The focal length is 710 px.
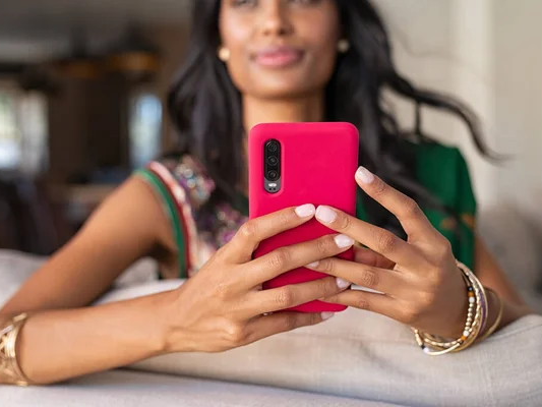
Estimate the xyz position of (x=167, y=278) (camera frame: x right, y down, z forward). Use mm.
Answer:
(-186, 134, 1282)

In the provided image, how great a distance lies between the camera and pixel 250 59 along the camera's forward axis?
1175mm

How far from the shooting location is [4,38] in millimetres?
9450

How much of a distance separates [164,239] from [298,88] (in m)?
0.33

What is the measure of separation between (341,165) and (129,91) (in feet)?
32.3

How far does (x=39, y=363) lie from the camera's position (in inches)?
30.6

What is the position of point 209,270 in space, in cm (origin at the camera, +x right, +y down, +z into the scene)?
(-6, 6, 67)

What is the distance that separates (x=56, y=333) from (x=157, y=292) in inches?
4.7

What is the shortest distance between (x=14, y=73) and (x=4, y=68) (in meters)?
0.16

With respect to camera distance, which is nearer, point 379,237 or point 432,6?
point 379,237

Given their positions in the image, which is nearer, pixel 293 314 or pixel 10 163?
pixel 293 314

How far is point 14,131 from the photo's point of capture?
1091cm

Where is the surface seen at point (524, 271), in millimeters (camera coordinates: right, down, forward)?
(810, 216, 2279)

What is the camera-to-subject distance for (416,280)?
0.67 metres

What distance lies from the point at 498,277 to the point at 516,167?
304cm

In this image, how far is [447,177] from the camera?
1288 millimetres

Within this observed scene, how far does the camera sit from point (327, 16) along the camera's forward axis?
4.05 feet

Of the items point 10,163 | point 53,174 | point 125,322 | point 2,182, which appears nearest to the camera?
point 125,322

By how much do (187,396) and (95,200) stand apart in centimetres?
507

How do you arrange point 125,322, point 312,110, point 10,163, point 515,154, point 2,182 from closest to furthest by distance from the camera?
point 125,322 < point 312,110 < point 515,154 < point 2,182 < point 10,163

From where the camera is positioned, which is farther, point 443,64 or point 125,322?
point 443,64

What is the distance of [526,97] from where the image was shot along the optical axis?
3969 millimetres

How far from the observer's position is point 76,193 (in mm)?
5735
